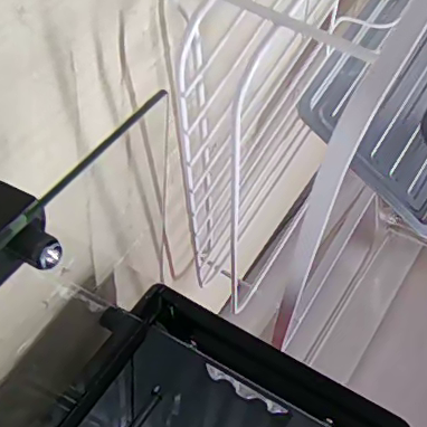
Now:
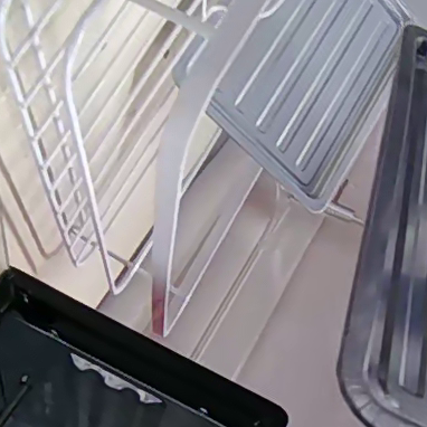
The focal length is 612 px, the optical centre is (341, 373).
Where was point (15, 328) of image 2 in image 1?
[157, 339]
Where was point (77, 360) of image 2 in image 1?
[212, 370]
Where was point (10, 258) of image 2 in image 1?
[153, 277]
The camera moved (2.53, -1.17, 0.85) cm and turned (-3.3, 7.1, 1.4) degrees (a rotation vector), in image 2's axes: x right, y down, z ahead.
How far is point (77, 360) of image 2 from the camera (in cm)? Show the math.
Same point in image 1: (212, 370)
Lens distortion: small
Corrected for the turn = (212, 370) rotated by (3.3, -7.1, -1.4) degrees = (129, 338)
Disparity in x = 129 − 77 = 52 px
Pixels from centre = 129 − 341 = -212 px
Depth = (focal length × move right − pixels from centre × move ahead) / disparity = (612 × 2.53 − (-212) × 0.85) / 52 = (1548.36 − (-180.2)) / 52 = 1728.56 / 52 = 33.2 cm
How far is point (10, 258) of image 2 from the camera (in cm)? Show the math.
Same point in image 1: (153, 277)
Lens distortion: small
Corrected for the turn = (153, 277) rotated by (3.3, -7.1, -1.4) degrees = (61, 241)
Disparity in x = 61 − 10 = 51 px
Pixels from centre = 61 − 341 = -280 px
Depth = (focal length × move right − pixels from centre × move ahead) / disparity = (612 × 2.53 − (-280) × 0.85) / 51 = (1548.36 − (-238)) / 51 = 1786.36 / 51 = 35.0 cm
